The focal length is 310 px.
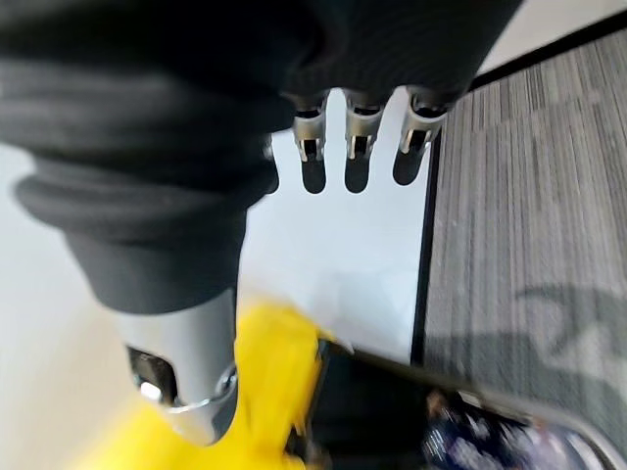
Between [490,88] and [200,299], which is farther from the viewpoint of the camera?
[490,88]

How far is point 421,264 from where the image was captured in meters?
0.766

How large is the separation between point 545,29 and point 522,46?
56 mm

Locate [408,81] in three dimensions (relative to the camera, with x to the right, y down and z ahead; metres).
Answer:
(0.027, -0.042, 0.078)

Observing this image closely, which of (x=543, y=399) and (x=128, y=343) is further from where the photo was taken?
(x=543, y=399)

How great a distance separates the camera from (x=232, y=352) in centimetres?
8.0

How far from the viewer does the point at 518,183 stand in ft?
2.358

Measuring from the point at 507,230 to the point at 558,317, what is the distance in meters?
0.209

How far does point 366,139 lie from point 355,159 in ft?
0.052

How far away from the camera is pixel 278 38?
47 millimetres

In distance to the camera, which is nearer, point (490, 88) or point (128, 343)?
point (128, 343)

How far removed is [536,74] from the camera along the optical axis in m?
0.800

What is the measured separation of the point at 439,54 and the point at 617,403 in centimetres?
67.4

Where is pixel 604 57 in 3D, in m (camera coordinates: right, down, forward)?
(0.707, -0.445, 0.699)

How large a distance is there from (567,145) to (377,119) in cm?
78.5

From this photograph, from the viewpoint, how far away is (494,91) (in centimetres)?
86.6

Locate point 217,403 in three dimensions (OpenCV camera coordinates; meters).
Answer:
(-0.023, 0.043, 0.085)

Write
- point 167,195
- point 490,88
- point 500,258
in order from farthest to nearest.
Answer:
point 490,88
point 500,258
point 167,195

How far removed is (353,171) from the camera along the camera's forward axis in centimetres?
19.0

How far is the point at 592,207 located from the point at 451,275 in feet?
0.948

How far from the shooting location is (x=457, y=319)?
68.3cm

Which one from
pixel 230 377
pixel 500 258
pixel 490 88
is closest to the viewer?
pixel 230 377

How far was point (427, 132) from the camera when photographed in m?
0.146
